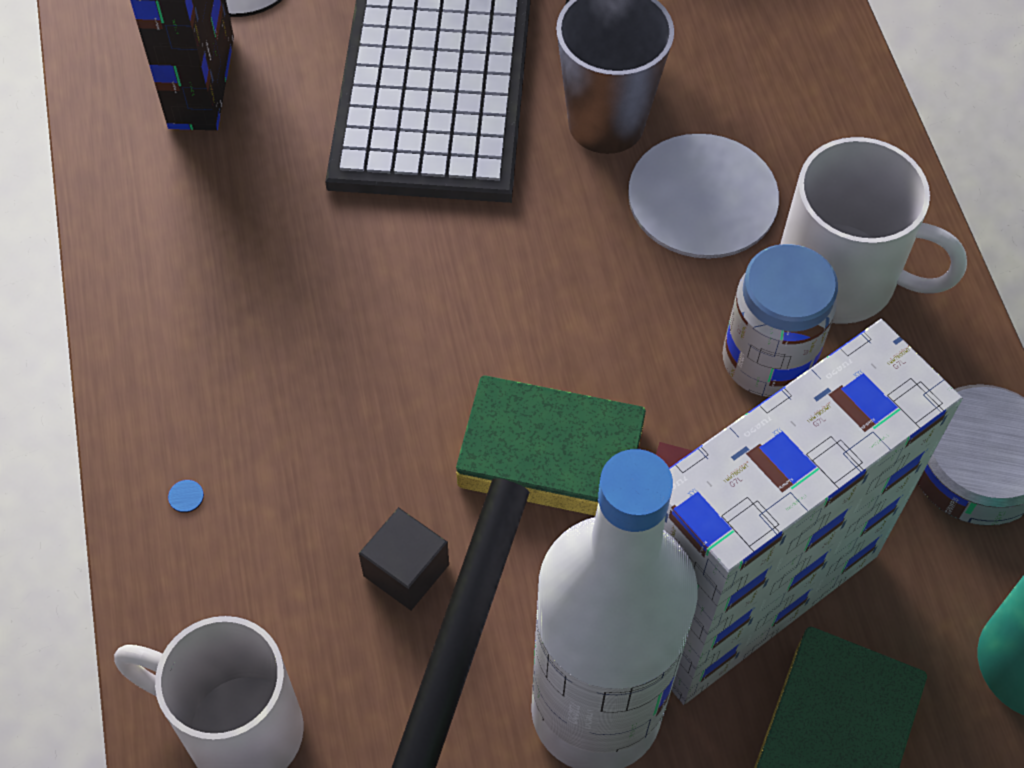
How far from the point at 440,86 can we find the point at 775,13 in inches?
10.48

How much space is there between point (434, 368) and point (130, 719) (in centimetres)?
29.1

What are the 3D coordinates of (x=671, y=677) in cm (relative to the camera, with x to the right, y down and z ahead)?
(8.1, 14.9, 77.8)

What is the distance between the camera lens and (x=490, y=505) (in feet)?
2.703

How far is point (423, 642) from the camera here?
2.994 feet

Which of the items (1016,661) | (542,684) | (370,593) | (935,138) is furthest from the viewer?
(935,138)

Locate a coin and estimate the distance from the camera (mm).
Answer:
(185, 496), 956 mm

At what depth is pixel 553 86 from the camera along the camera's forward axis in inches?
44.26

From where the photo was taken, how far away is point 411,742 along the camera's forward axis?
0.784 m

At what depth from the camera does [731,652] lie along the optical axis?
86.9 cm

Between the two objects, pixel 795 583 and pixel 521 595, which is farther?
pixel 521 595

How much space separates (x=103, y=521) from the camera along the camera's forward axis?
950 mm

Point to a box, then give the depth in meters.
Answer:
[801, 494], 0.739 meters

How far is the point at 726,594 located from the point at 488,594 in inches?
5.19

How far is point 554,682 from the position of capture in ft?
2.547

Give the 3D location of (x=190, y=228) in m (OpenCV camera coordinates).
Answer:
(-0.222, -0.107, 1.059)

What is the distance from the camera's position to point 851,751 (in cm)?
85.0

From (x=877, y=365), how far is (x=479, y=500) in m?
0.287

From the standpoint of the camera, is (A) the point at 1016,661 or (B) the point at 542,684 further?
(A) the point at 1016,661
